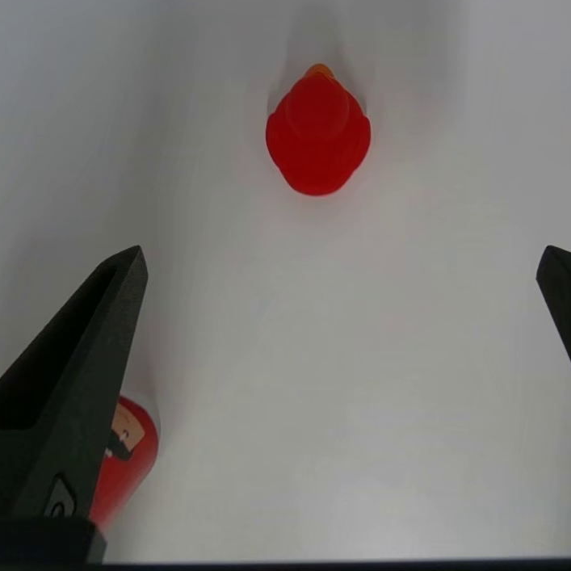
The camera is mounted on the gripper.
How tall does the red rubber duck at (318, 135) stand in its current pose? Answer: roughly 42 mm
